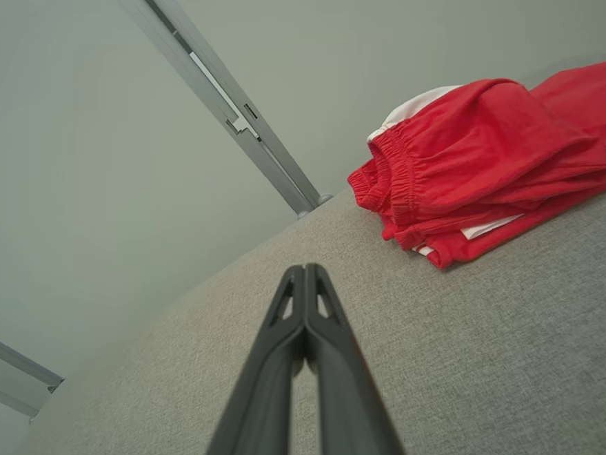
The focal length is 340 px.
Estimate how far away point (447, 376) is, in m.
0.195
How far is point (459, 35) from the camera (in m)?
0.604
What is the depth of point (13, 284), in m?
0.815
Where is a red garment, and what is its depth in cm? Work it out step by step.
Location: (497, 154)
Edge pixels: (511, 80), (572, 205)
Apparent span = √((572 − 511)² + (205 − 80)²) = 139 px
Actual span ≈ 10.1 cm
Distance = focal length × actual span / apparent span = 340 × 10.1 / 139 = 24.7 cm
